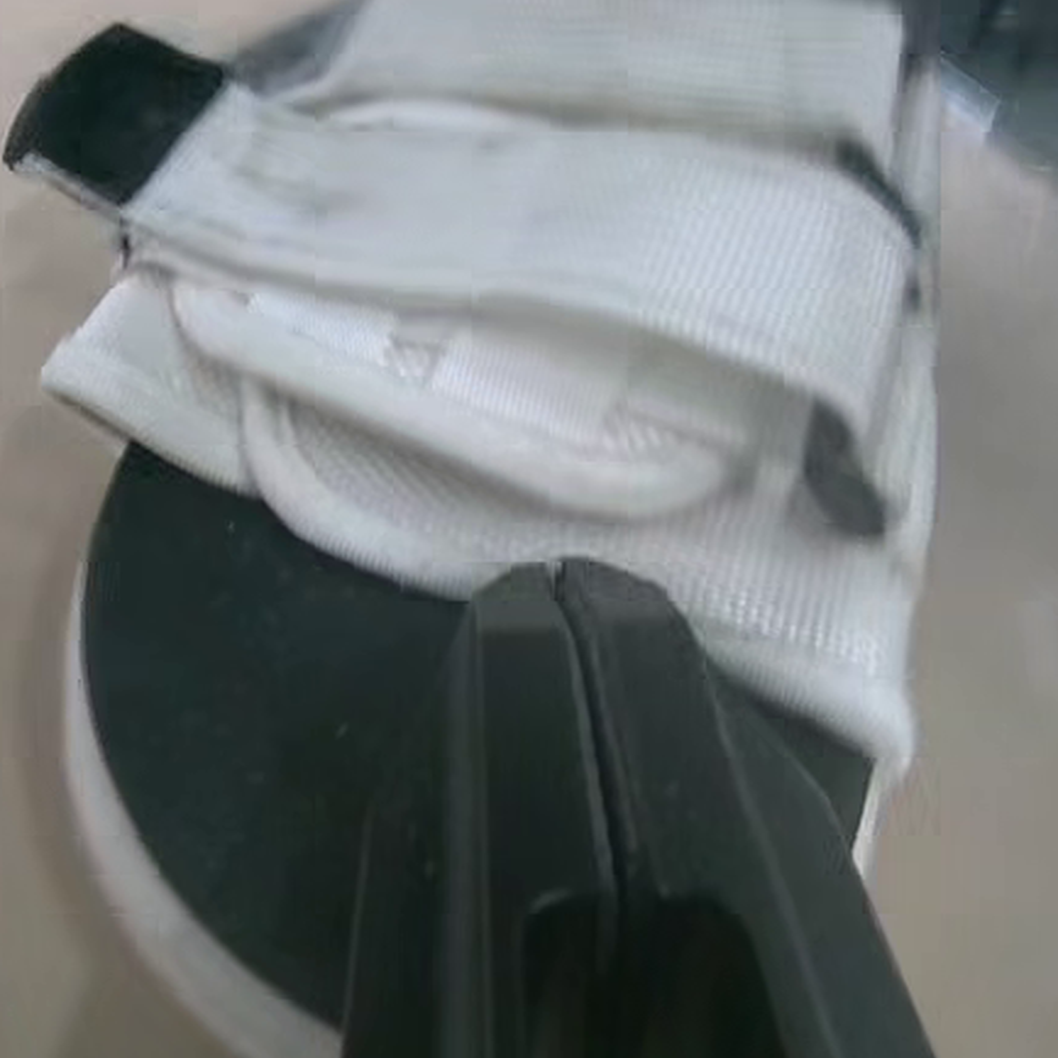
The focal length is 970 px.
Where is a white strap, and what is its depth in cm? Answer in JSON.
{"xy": [790, 62], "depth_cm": 11.6}
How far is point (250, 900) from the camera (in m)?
0.087
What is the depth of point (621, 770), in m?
0.061
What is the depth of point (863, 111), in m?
0.112
